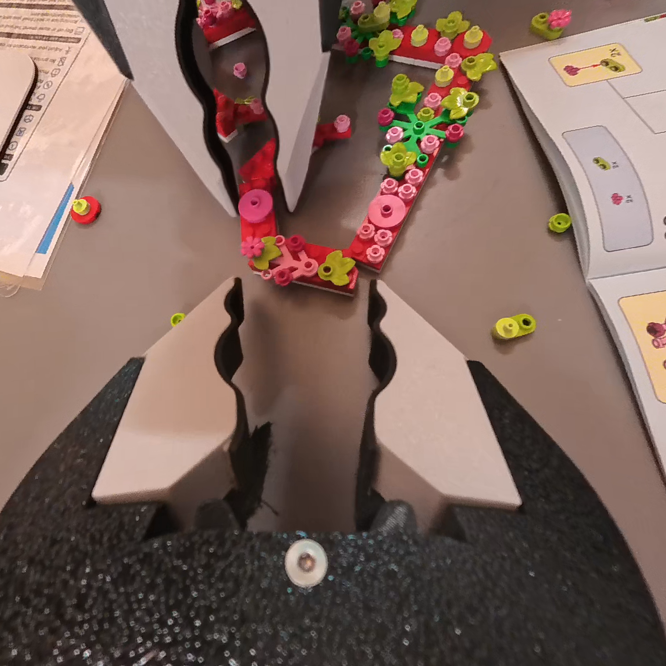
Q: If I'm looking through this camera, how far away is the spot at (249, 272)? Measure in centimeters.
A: approximately 16.5 centimeters
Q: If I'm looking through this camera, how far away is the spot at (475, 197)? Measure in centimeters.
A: approximately 16.5 centimeters
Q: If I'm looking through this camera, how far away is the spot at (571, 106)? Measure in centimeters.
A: approximately 16.3 centimeters
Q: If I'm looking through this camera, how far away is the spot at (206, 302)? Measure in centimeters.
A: approximately 11.1 centimeters
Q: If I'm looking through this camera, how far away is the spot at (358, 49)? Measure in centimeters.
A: approximately 18.4 centimeters
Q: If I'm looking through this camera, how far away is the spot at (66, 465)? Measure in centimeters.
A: approximately 6.3 centimeters
